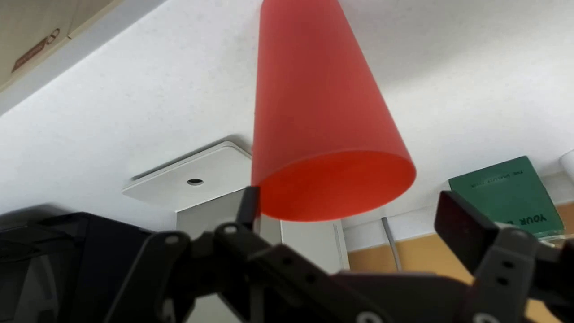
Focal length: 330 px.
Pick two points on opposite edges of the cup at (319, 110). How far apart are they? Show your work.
Physical span: about 7.1 cm
Endpoints: (254, 110), (388, 110)
Span in pixels = 388 - 254 = 134 px
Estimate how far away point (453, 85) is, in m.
0.342
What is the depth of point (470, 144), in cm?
45.7
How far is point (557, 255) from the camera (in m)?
0.112
